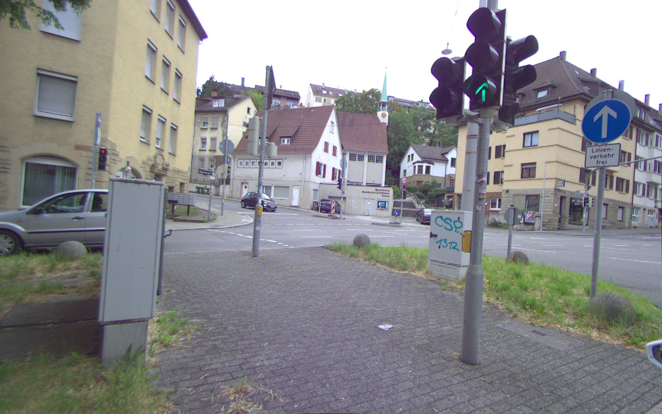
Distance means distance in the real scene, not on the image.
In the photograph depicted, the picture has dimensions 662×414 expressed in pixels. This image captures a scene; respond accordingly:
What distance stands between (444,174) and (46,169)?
58.1m

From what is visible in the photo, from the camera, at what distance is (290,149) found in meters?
40.3

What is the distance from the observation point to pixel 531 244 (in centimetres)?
1337

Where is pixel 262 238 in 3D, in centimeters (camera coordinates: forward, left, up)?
(1104, 230, -90)

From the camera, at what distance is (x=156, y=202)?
2.82 meters

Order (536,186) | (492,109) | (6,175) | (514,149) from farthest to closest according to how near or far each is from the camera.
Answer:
(514,149) → (536,186) → (6,175) → (492,109)

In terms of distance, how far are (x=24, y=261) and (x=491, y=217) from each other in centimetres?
3535

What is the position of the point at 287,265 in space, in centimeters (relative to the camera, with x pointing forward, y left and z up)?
(695, 94, -110)

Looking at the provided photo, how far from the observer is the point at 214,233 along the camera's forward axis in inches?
480

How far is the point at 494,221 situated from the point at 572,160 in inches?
374

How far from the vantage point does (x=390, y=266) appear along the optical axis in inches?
290

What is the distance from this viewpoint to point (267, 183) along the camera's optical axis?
42.2 m

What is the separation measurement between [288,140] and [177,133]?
20.5 m

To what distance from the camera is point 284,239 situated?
11.0m

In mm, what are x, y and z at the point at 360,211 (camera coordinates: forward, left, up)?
(39856, -3171, -239)

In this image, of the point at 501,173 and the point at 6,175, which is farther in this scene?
the point at 501,173

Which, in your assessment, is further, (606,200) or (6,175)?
(606,200)

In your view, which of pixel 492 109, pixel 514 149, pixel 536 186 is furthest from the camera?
pixel 514 149

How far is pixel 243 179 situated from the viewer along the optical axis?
143 ft

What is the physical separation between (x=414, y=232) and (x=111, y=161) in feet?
45.9

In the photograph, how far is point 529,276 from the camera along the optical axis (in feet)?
20.2

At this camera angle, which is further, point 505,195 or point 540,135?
point 505,195

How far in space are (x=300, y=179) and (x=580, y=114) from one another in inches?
1398
